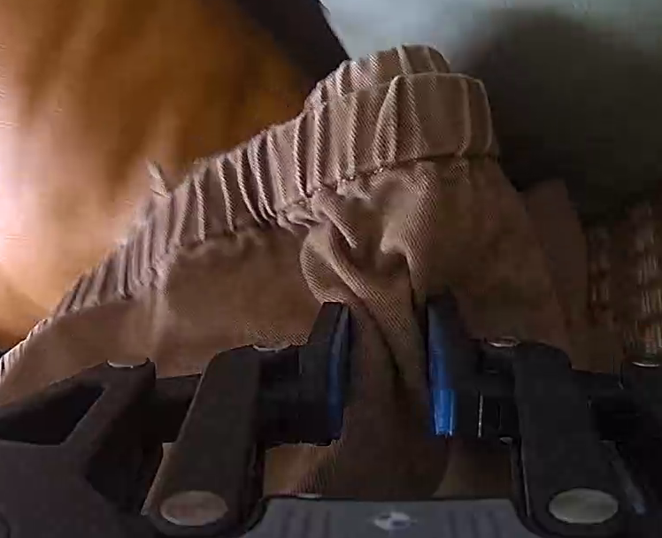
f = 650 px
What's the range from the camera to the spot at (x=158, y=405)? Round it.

~9 cm

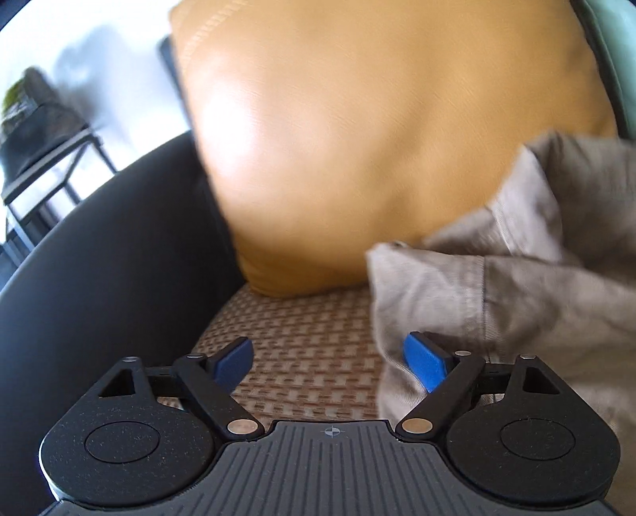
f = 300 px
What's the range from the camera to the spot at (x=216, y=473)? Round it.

~4 cm

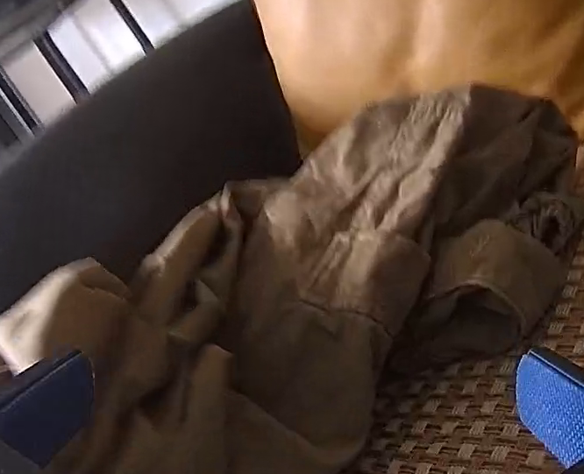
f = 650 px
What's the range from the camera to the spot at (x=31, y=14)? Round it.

~93 cm

